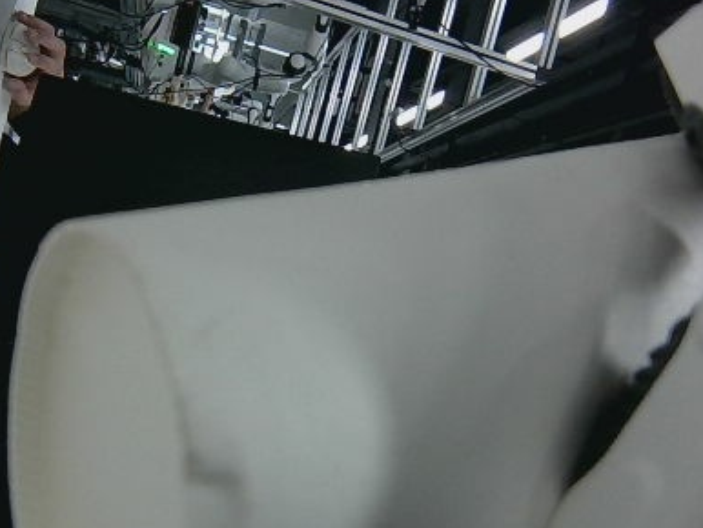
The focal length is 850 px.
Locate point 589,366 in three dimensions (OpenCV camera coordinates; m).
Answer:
(0.033, 0.015, 0.122)

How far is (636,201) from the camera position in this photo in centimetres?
13.5

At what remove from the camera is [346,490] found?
0.101 m

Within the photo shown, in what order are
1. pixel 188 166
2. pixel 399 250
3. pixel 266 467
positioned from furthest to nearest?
pixel 188 166
pixel 399 250
pixel 266 467

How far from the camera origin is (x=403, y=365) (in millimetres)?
109

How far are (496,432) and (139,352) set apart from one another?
0.158 ft

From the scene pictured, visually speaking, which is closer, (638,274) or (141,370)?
(141,370)

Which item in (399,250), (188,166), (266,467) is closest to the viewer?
(266,467)

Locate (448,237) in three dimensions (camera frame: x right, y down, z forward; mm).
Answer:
(14, -4, 121)

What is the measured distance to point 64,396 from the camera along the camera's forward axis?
0.376 feet

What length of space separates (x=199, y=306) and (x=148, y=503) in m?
0.024

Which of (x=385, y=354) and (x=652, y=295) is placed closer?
(x=385, y=354)

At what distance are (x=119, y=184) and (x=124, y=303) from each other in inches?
25.59

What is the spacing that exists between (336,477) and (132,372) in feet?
0.092

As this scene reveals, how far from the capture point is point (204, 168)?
0.737 metres

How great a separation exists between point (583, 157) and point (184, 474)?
84mm

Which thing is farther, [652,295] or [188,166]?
[188,166]

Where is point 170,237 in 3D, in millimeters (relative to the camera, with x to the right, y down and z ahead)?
(-23, -3, 108)

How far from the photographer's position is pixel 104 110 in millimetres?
732

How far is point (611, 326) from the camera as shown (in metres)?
0.125

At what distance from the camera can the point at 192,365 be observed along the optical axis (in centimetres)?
9.7

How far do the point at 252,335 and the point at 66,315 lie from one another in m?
0.030

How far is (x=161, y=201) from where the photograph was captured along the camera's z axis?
2.388 ft
